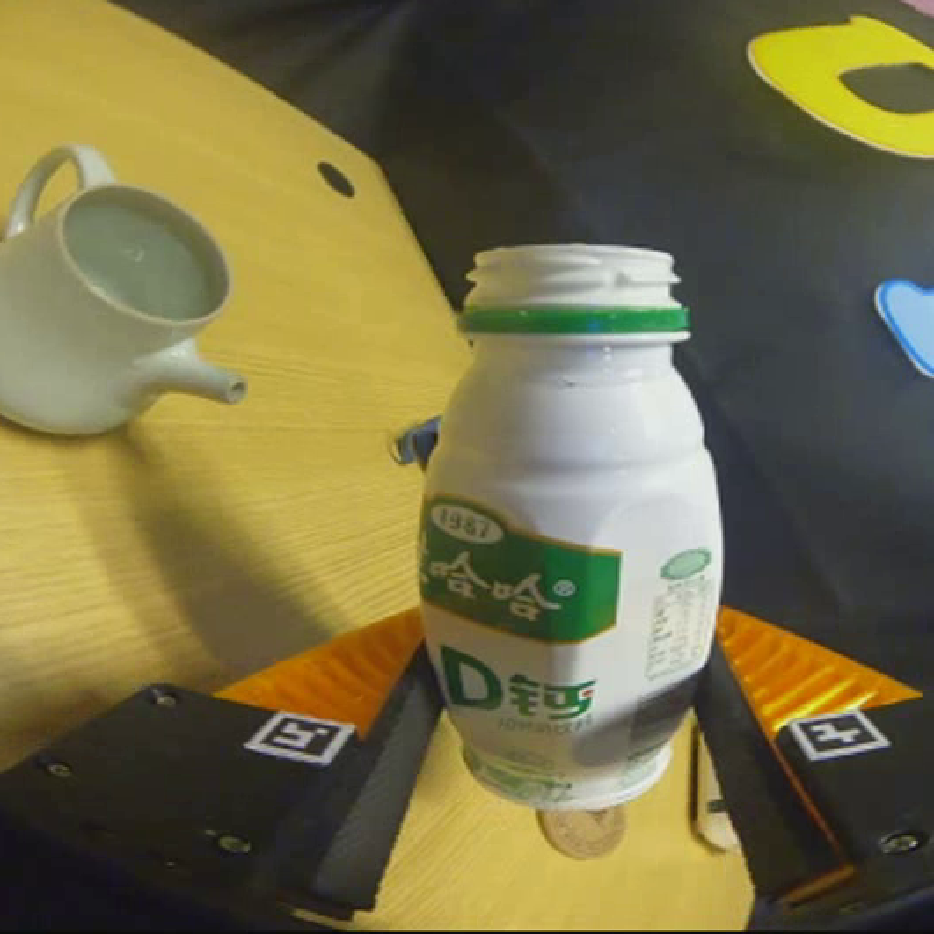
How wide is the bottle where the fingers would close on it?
5.4 centimetres

